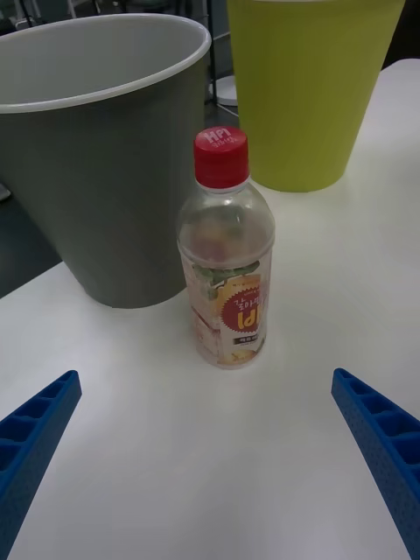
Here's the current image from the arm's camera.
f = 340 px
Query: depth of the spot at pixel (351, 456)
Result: Approximately 26.5 cm.
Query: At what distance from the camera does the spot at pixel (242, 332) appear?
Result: Approximately 28.3 cm.
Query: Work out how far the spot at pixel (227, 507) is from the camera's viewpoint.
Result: Approximately 25.1 cm.
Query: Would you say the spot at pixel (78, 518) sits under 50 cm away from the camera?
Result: Yep.
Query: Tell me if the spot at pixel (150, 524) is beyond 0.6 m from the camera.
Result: Nope.
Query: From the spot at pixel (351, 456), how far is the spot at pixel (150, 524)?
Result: Approximately 15.9 cm.
